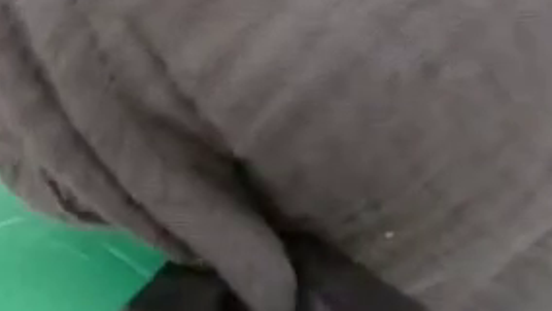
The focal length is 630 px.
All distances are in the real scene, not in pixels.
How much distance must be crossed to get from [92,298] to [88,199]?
0.064 ft

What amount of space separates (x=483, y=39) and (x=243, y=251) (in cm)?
4.6

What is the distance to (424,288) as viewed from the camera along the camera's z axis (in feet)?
0.343

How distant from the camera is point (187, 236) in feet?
0.292

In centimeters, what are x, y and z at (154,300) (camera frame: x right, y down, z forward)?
(-1.5, 1.8, 7.5)

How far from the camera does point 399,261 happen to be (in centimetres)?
10.4

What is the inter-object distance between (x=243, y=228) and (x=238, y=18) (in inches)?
1.18

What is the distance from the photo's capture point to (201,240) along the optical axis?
8.9 centimetres

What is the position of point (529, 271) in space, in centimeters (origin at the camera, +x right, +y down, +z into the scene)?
(3.9, 1.8, 10.6)

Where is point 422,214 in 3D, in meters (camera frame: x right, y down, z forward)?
(0.022, 0.009, 0.102)

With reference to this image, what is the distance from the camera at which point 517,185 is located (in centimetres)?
10.3

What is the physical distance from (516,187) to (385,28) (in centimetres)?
3.3

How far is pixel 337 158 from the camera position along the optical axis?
97 mm

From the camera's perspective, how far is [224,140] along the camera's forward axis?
93mm

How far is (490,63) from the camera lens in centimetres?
9.8

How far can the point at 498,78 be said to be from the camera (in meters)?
0.099

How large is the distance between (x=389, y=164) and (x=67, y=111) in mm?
49

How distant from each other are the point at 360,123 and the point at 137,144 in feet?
0.108
